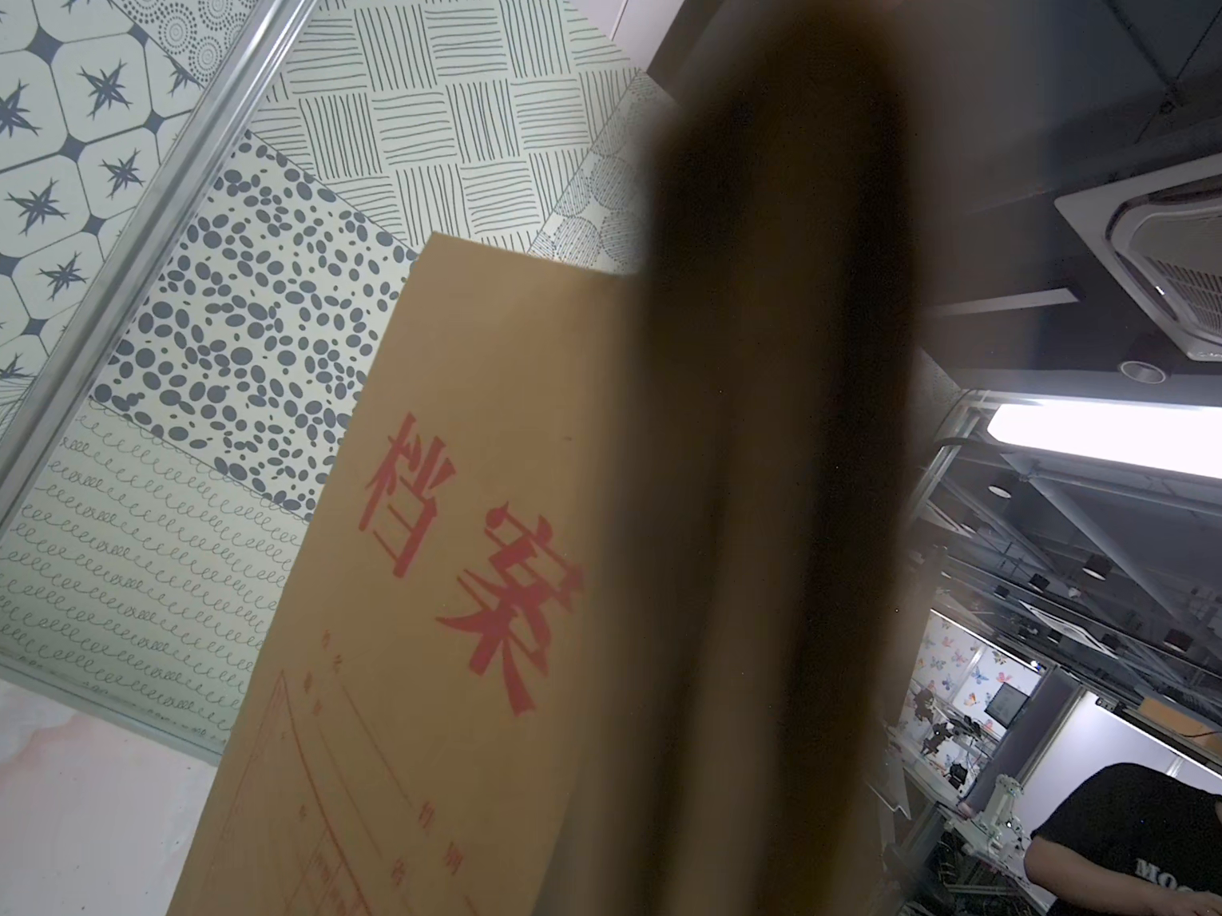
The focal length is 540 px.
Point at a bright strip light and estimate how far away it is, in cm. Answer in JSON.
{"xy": [1108, 427], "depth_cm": 64.6}
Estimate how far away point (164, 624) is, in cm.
66.7
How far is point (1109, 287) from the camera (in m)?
2.287
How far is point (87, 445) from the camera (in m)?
0.619
